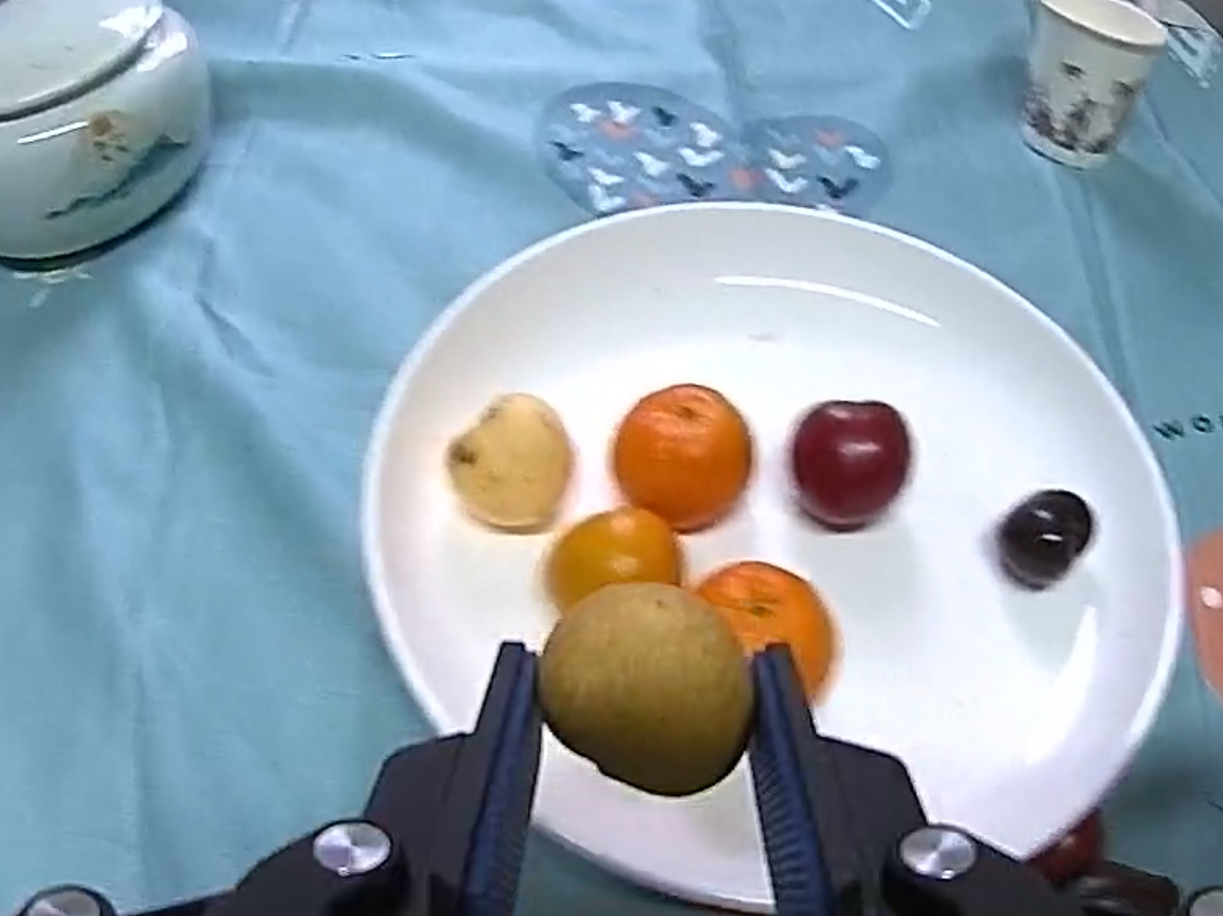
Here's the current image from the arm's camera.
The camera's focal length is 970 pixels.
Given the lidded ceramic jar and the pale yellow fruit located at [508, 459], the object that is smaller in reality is the pale yellow fruit.
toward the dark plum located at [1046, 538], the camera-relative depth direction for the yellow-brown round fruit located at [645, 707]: farther
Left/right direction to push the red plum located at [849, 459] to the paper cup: right.
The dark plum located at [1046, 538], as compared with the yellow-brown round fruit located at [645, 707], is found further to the right in the image.
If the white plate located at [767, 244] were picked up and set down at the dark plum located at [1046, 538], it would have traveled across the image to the right.
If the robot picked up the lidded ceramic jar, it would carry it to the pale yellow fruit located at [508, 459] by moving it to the right in the frame.
